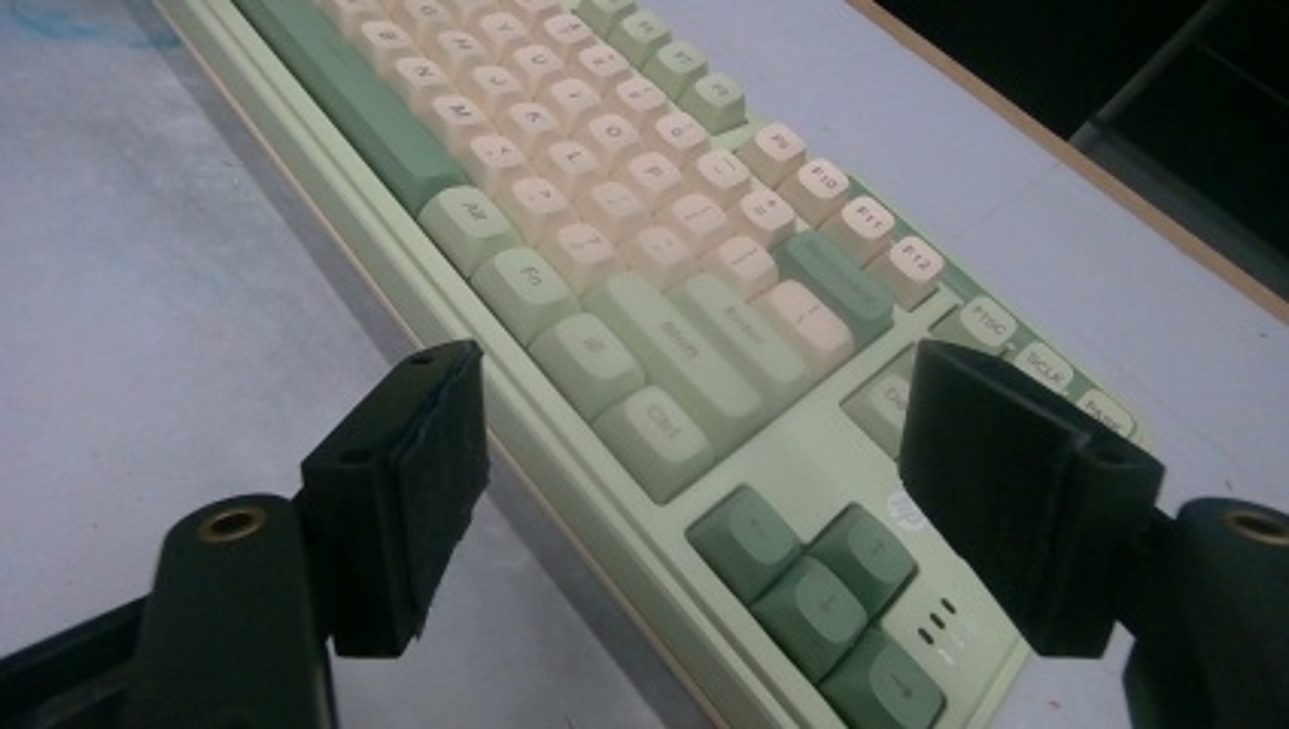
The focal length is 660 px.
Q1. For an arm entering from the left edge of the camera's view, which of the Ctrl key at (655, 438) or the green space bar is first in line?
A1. the green space bar

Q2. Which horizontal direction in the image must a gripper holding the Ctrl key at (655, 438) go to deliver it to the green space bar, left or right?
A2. left

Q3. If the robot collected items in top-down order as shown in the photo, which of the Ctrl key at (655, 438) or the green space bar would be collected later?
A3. the Ctrl key

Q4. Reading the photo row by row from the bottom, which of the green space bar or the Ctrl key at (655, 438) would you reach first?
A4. the Ctrl key

